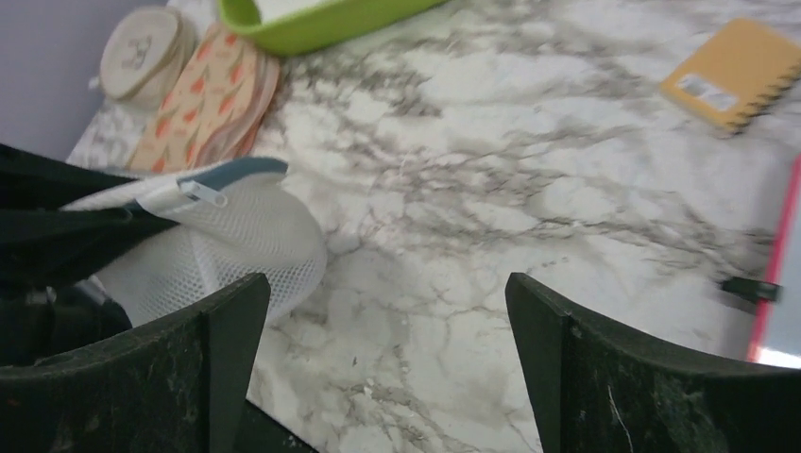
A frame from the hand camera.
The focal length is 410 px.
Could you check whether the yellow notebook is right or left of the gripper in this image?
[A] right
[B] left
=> [A]
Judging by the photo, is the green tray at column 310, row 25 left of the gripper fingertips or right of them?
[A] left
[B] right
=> [A]
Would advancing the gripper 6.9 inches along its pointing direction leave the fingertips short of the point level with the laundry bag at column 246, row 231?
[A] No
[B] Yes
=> [A]
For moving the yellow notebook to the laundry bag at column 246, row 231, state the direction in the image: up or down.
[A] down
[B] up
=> [A]
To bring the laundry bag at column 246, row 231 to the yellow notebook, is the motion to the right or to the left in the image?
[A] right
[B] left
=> [A]
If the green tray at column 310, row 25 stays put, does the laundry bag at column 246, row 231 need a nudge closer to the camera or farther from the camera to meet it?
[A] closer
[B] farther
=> [B]
